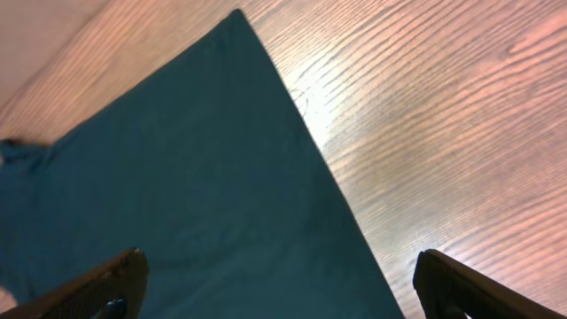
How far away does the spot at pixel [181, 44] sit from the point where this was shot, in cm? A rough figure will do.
Around 40 cm.
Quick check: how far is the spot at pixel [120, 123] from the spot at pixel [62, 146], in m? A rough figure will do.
The distance is about 0.12 m.
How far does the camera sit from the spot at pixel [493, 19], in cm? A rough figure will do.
Roughly 32 cm from the viewpoint.
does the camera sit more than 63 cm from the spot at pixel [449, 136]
No.
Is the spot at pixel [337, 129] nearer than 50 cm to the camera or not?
Yes.
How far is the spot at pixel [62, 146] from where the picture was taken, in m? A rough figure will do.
Depth: 0.47 m.
